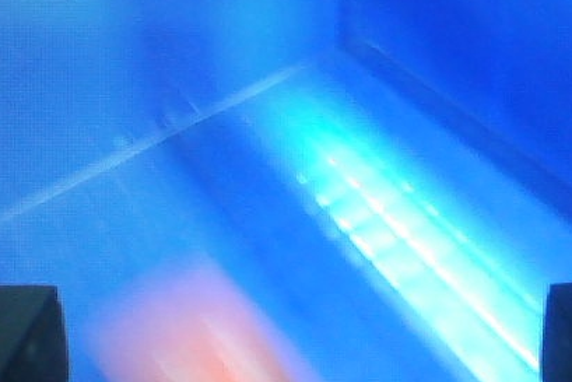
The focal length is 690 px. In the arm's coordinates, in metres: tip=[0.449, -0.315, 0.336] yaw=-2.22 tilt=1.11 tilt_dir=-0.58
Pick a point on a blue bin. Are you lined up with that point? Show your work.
Blue bin: at (494, 34)
Going straight down, the gripper lands: below the picture
Error right in the picture: about 0.089 m
Error up in the picture: about 0.213 m
Picture right, in the arm's axes = (cos(yaw), sin(yaw)) = (cos(-2.22), sin(-2.22)) = (-0.605, -0.797)
Picture up, in the arm's axes = (-sin(yaw), cos(yaw)) = (0.797, -0.605)
Move = error right * picture right + error up * picture up = 0.089 * (-0.605, -0.797) + 0.213 * (0.797, -0.605) = (0.116, -0.200) m
Target = tip + move = (0.449, -0.315) + (0.116, -0.200) = (0.565, -0.515) m
Length of the move = sqrt(0.116^2 + (-0.200)^2) = 0.231 m
Lined up (within 0.02 m)? 0.231 >= 0.02, so no
